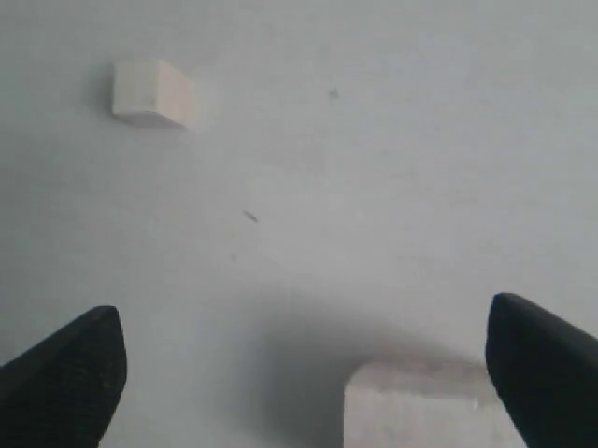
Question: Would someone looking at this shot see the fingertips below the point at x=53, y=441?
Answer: no

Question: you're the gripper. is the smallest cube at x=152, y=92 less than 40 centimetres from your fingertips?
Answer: yes

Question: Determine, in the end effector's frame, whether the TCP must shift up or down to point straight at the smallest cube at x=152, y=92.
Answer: up

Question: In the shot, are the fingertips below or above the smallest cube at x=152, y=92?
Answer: below

